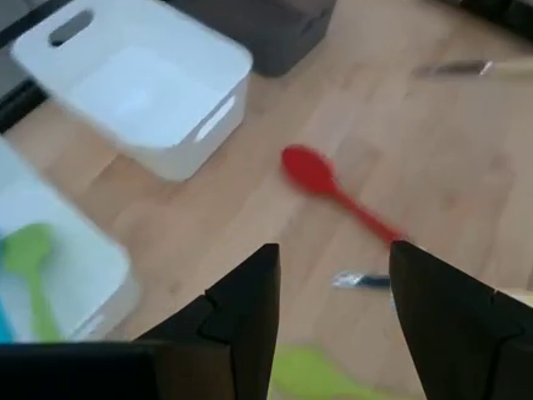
Q1. Packing a shelf left to right in the order shown in the photo, does the red utensil at pixel (307, 165) go in before or after the green handle at pixel (43, 322)?
A1. After.

Q2. If a scanner read the photo column by column starting from the right, which would it reach first: the red utensil at pixel (307, 165) or the green utensil at pixel (27, 245)?
A2. The red utensil.

Q3. After mirroring the image left-to-right, is the green utensil at pixel (27, 245) on the left or right side?
A3. Right.

Q4. Which side of the frame should the arm head for if it wants to touch the green handle at pixel (43, 322): left or right?
A4. Left.

Q5. If the gripper ignored the item closer to the image's bottom edge, which of the green utensil at pixel (27, 245) or the red utensil at pixel (307, 165) would it pick?
A5. The red utensil.

Q6. If this picture were rotated 90 degrees counterclockwise, which of the red utensil at pixel (307, 165) or the green utensil at pixel (27, 245) would be further left?
A6. The red utensil.

